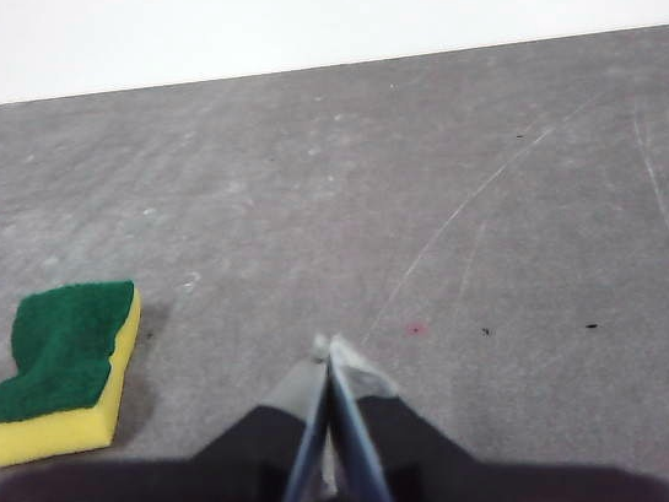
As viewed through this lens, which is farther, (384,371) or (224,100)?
(224,100)

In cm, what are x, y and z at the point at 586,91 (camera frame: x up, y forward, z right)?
(15.7, 54.8, 24.7)

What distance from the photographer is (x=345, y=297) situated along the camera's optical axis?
33.8cm

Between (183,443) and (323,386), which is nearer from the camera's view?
(323,386)

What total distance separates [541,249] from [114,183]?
1.285 ft

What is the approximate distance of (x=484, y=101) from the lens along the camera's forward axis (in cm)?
56.9

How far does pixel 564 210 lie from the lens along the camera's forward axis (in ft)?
1.250

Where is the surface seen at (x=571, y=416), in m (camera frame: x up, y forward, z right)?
(-0.074, 0.248, 0.105)

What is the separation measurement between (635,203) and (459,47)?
1.396 ft

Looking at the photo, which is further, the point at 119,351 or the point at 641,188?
the point at 641,188

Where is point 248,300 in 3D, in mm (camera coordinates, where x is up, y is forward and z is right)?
(-31, 351, -55)

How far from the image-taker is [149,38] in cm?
76.3

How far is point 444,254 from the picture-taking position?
0.360 metres

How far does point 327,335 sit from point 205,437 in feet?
0.280

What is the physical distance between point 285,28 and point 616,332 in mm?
602

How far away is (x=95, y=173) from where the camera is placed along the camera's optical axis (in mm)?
559

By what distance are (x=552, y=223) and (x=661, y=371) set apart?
132 millimetres

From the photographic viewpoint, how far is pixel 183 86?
781 millimetres

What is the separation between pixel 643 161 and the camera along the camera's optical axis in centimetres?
41.9

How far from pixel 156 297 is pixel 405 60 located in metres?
0.504

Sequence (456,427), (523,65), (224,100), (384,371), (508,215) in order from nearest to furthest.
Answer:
(456,427), (384,371), (508,215), (523,65), (224,100)

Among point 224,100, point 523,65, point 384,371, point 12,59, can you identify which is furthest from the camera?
point 12,59

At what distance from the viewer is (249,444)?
83mm
